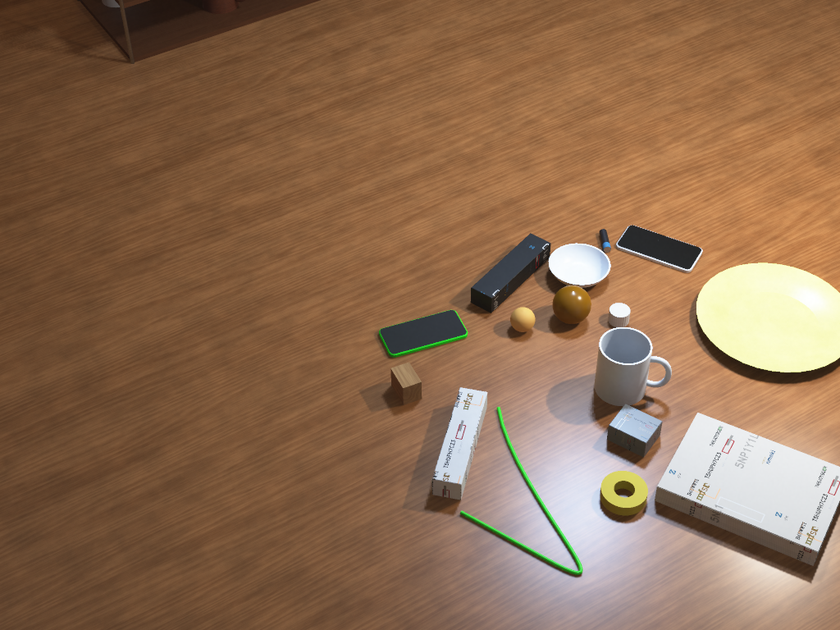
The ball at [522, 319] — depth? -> 2.3 m.
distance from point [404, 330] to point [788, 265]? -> 0.7 m.
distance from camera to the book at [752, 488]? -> 2.0 m.
